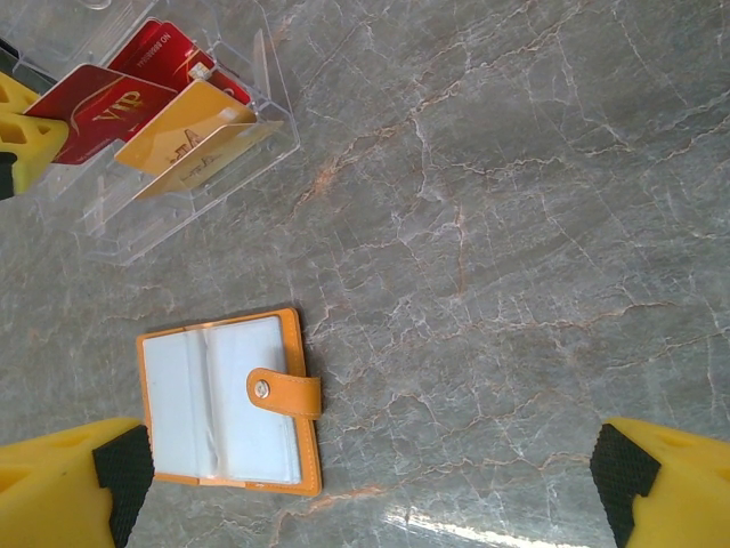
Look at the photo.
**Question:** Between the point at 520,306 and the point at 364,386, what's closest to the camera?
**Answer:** The point at 520,306

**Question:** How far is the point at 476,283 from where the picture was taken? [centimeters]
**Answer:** 20.3 cm

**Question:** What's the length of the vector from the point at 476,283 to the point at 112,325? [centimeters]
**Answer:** 30.7 cm

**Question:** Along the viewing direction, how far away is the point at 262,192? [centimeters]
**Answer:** 27.7 cm

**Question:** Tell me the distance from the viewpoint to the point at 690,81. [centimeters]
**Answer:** 16.2 cm

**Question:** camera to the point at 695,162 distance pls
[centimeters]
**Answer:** 16.1 cm

